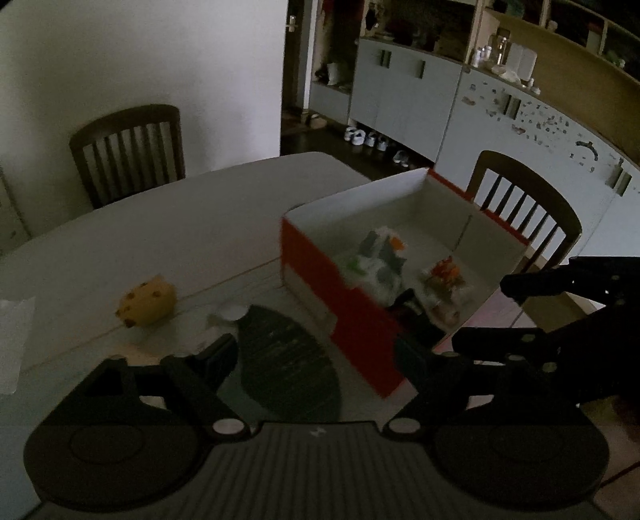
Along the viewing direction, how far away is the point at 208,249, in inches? 16.8 in
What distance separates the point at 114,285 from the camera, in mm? 362 mm
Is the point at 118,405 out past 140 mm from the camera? no
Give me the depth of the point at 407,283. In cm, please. 41.2 cm
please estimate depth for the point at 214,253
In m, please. 0.422 m
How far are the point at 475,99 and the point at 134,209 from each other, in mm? 1964 mm
